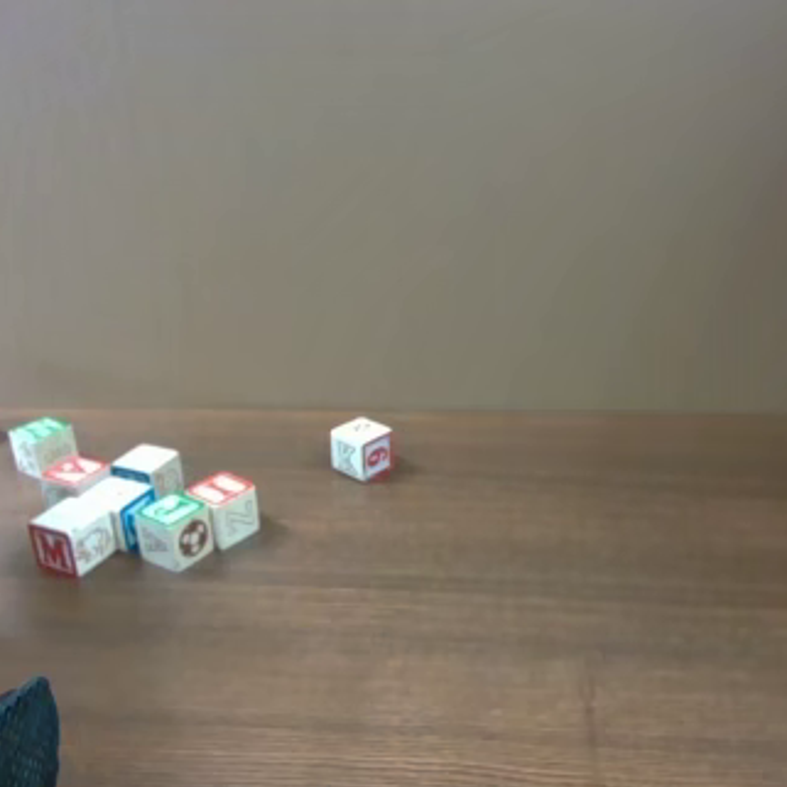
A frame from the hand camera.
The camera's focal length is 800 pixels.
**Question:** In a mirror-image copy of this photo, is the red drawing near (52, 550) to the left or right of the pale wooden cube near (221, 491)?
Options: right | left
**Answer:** right

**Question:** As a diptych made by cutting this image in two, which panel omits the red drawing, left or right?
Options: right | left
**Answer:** right

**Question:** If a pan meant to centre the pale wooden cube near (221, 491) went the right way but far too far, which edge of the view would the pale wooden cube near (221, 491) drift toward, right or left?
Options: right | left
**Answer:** right

